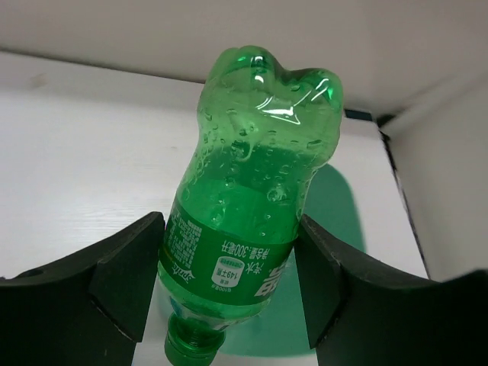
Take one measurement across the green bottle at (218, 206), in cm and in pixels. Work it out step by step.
True span: about 5.4 cm
Edge pixels: (175, 195), (297, 228)
Span in pixels = sqrt((297 - 175)^2 + (228 - 195)^2) = 126 px
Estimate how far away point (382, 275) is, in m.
0.073
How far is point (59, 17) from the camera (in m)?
0.473
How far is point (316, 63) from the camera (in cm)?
64.1
